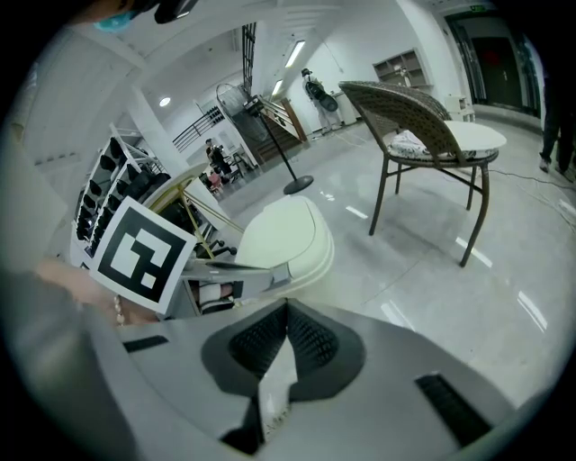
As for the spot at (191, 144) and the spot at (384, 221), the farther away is the spot at (191, 144).
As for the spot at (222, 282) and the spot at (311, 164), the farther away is the spot at (311, 164).
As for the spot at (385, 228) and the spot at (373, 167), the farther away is the spot at (373, 167).
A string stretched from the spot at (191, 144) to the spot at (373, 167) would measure 6.392 m.
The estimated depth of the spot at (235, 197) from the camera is 1.866 m.
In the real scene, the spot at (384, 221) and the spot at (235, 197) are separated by 1.833 m, point to point.
